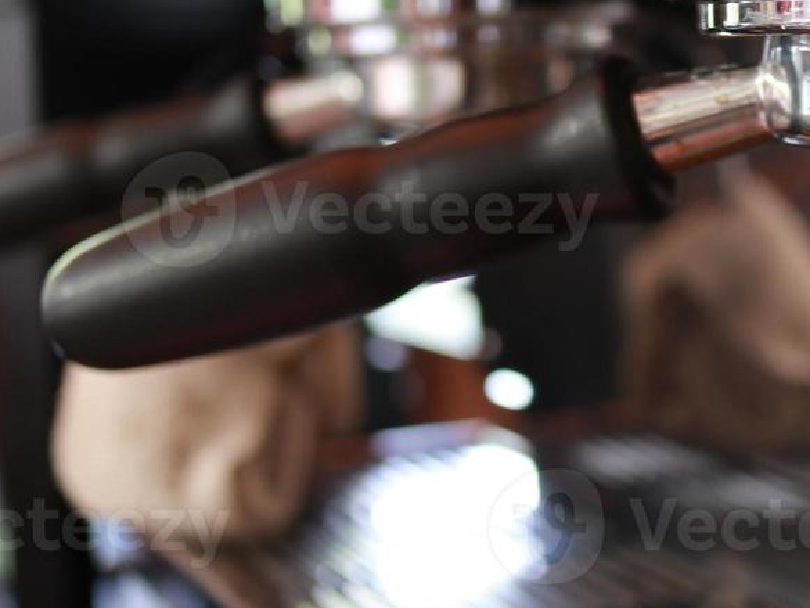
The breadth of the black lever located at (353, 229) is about 30 mm.
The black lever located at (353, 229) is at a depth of 524 mm.
